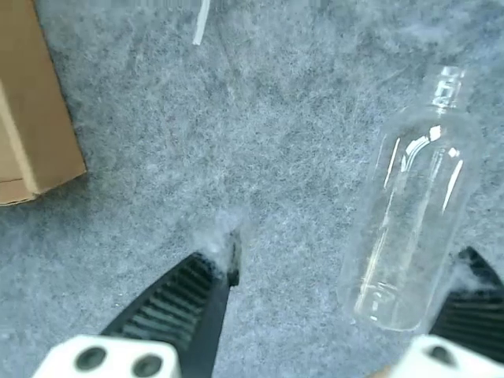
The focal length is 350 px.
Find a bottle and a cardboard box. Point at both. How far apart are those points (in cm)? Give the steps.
Bottle: at (424, 169), depth: about 17.0 cm
Cardboard box: at (41, 157), depth: about 16.1 cm
Difference in the image plane: about 17.7 cm
Depth difference = 17.0 - 16.1 = 0.9 cm
Distance = sqrt(difference in the image plane^2 + depth difference^2) = sqrt(17.7^2 + 0.9^2) = 17.7 cm
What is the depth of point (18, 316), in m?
0.24
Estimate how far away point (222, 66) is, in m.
0.17
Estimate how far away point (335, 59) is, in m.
0.16
